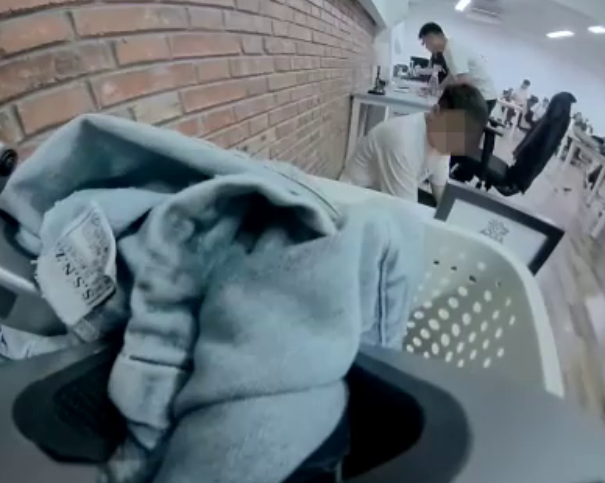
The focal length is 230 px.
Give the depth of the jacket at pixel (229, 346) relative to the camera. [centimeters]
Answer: 6.1 centimetres
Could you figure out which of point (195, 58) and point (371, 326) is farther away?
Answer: Point (195, 58)
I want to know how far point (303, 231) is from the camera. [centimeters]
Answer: 7.7 centimetres
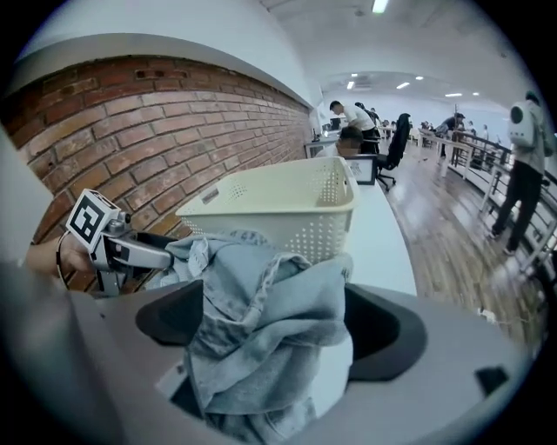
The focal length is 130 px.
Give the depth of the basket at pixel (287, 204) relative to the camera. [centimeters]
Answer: 42.5 centimetres
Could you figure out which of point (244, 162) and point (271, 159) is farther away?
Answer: Point (271, 159)
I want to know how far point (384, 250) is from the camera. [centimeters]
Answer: 20.5 centimetres
